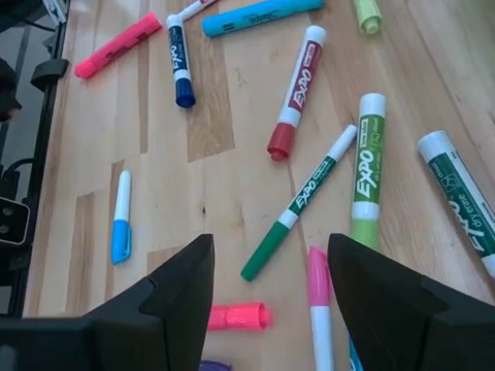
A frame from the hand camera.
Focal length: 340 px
**Question:** Suppose a coordinate system puts the pink-capped marker at column 317, row 272 at a lower x than the pink marker at column 147, row 25. Toward which image side, right or left, does x increase?
**Answer:** Left.

**Question:** Which has less clearance from the photo's top edge, the green marker at column 287, row 220 or the pink marker at column 147, row 25?
**Answer:** The pink marker.

**Question:** To bring the camera into contact with one of the pink-capped marker at column 317, row 272 or the pink marker at column 147, row 25, which needs less travel?
**Answer:** The pink-capped marker.

**Question:** A lid slides in horizontally and hides the pink-capped marker at column 317, row 272 only after hiding the pink marker at column 147, row 25. From which side of the image does it enter: left or right?
**Answer:** Left.

**Question:** Relative to the pink marker at column 147, row 25, does the green marker at column 287, row 220 belong to the foreground or the background of the shot?
**Answer:** The foreground.

**Question:** If the items were numbered upward starting from the bottom of the picture, which of the pink marker at column 147, row 25 or the pink-capped marker at column 317, row 272 gets the smaller number?
**Answer:** The pink-capped marker.

